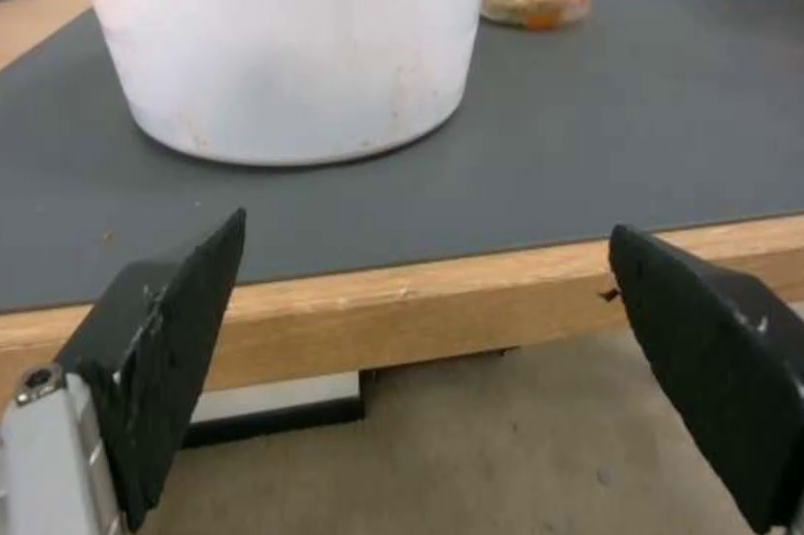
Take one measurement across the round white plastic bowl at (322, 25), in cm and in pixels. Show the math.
Actual span ~ 17.4 cm
Edges: (102, 25), (477, 25)
Apparent span = 477 - 102 = 375 px
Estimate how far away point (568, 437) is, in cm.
111.2
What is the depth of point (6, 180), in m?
0.214
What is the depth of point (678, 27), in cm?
42.2
